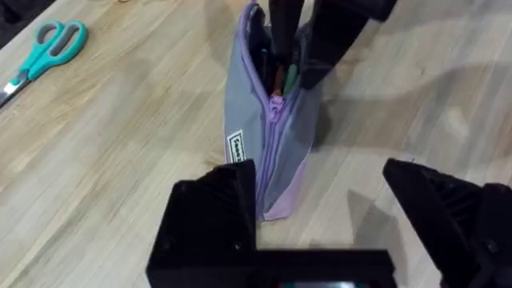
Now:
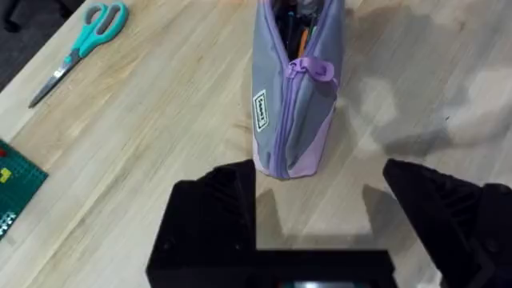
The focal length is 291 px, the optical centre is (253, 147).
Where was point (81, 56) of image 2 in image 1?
[30, 78]
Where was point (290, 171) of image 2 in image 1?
[266, 214]
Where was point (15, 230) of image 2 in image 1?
out of view
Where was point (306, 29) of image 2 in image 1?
[281, 66]
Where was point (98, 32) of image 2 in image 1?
[52, 53]
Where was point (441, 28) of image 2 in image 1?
[404, 72]
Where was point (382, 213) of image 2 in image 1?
hidden
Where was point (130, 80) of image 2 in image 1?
[89, 108]
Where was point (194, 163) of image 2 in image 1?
[161, 203]
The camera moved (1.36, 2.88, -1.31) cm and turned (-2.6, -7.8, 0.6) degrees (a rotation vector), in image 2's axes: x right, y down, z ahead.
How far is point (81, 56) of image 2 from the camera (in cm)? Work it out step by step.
In image 1: (30, 78)
Lens distortion: small
Without the rotation = (30, 78) rotated by (2.6, 7.8, -0.6) degrees = (85, 73)
Disparity in y = 73 - 56 = 17 px
Pixels from centre = 73 - 147 = -74 px
Depth = (focal length * move down - pixels from centre * move ahead) / disparity = (291 * 2.88 - (-74) * (-1.31)) / 17 = (838.08 - 96.94) / 17 = 741.14 / 17 = 43.6 cm
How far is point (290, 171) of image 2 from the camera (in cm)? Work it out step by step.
In image 1: (266, 214)
Lens distortion: small
Without the rotation = (266, 214) rotated by (2.6, 7.8, -0.6) degrees = (307, 201)
Disparity in y = 201 - 171 = 30 px
Pixels from centre = 201 - 147 = 54 px
Depth = (focal length * move down - pixels from centre * move ahead) / disparity = (291 * 2.88 - 54 * (-1.31)) / 30 = (838.08 - (-70.74)) / 30 = 908.82 / 30 = 30.3 cm
